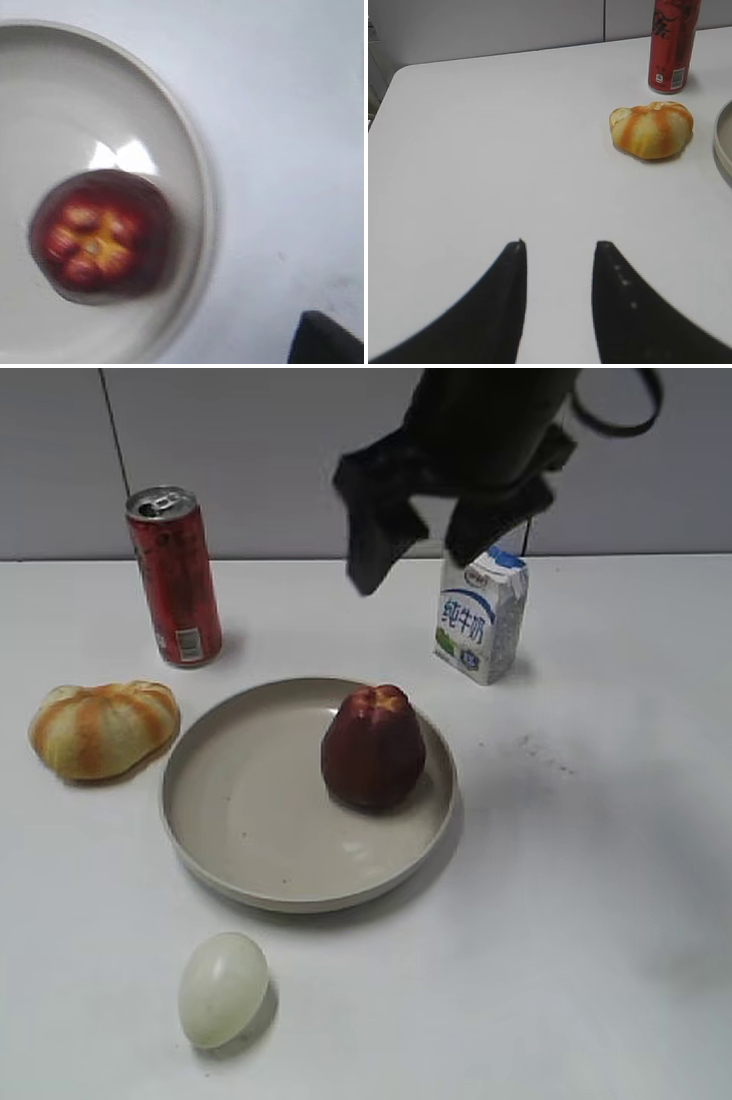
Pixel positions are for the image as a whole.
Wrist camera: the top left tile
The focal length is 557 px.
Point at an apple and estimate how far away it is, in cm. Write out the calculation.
Location: (99, 234)
Opposite edges: (30, 247), (175, 226)
Size in pixels = √((175 - 30)² + (247 - 226)²) = 147 px
Real size ≈ 7.2 cm
Distance = focal length · real size / size in pixels = 557 · 7.2 / 147 = 27.3 cm
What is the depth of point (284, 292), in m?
0.29
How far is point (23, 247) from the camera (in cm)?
30.9
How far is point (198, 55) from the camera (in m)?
0.28
